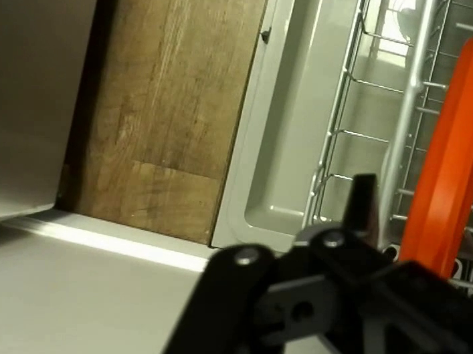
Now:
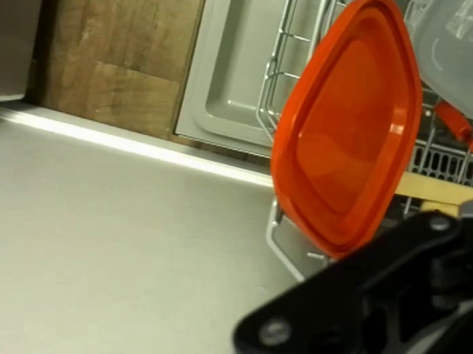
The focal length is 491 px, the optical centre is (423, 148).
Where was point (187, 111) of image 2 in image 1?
[224, 222]
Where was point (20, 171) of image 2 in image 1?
[28, 309]
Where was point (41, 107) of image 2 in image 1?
[75, 214]
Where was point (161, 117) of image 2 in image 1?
[200, 219]
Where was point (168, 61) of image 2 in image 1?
[208, 157]
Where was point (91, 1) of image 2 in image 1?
[129, 98]
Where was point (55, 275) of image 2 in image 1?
out of view
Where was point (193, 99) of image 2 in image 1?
[230, 207]
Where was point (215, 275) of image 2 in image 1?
out of view
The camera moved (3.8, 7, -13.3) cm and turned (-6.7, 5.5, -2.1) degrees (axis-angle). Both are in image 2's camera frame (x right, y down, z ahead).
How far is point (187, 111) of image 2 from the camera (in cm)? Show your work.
Match in image 1: (224, 222)
Lens distortion: small
With the camera's turn undone = (224, 222) rotated by (6.7, -5.5, 2.1) degrees = (167, 158)
Shift in y = 158 − 111 = 47 px
Pixels from centre = 158 − 148 = 10 px
Depth = (focal length × move down − pixels from centre × move ahead) / shift = (491 × 7 − 10 × (-13.3)) / 47 = (3437 − (-133)) / 47 = 3570 / 47 = 76.0 cm
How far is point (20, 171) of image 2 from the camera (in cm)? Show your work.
Match in image 1: (28, 309)
Lens distortion: small
With the camera's turn undone = (28, 309) rotated by (6.7, -5.5, 2.1) degrees = (-47, 242)
Shift in y = 242 − 171 = 71 px
Pixels from centre = 242 − 148 = 94 px
Depth = (focal length × move down − pixels from centre × move ahead) / shift = (491 × 7 − 94 × (-13.3)) / 71 = (3437 − (-1250.2)) / 71 = 4687.2 / 71 = 66.0 cm
